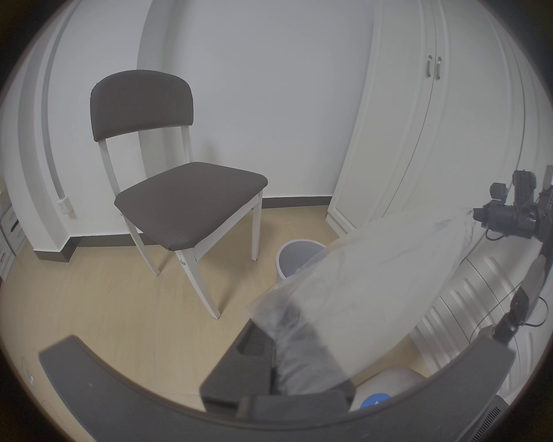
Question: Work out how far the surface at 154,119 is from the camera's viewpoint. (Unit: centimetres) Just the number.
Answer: 33.5

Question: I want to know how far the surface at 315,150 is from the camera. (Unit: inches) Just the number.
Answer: 38.0

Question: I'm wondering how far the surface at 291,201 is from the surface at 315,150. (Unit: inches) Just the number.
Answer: 16.9

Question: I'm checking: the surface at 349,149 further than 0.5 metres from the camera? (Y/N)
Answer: Y

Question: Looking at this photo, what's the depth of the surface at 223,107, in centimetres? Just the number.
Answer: 65.2

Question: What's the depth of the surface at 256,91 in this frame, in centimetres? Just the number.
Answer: 64.3

